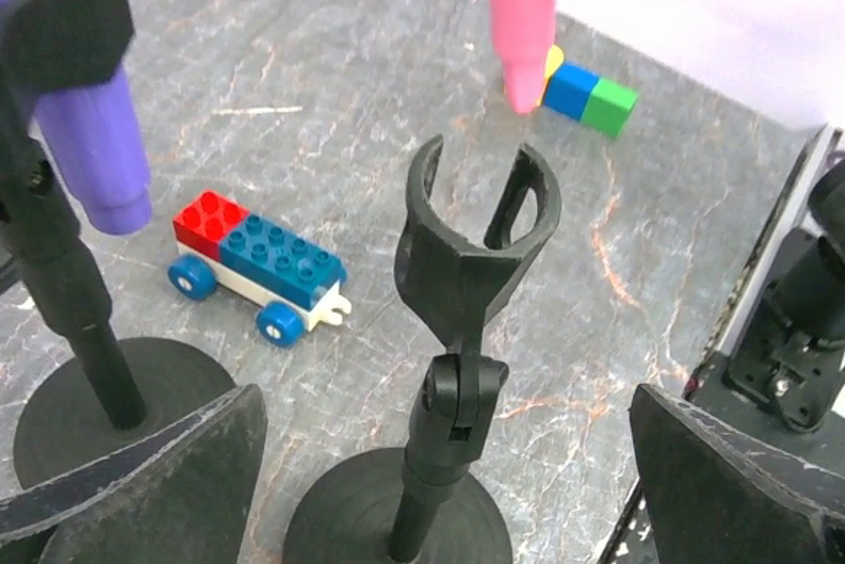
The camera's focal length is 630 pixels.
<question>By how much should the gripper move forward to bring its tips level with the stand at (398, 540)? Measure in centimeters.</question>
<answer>2.4 cm along the approach axis.</answer>
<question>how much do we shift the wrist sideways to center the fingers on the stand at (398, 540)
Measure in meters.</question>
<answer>It comes to 0.024 m left.</answer>
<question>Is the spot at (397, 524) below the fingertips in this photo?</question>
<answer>Yes.</answer>
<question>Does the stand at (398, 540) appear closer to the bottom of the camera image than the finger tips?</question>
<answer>Yes.</answer>
